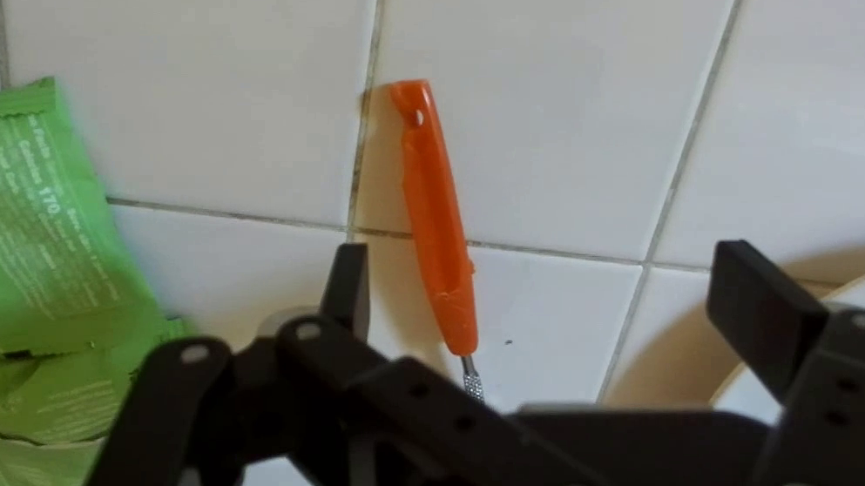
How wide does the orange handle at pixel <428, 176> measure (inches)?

My estimate is 0.7 inches.

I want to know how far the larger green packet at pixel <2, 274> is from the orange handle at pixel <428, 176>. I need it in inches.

I get 5.6 inches.

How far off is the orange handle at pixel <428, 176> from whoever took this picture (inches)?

That's 8.2 inches.

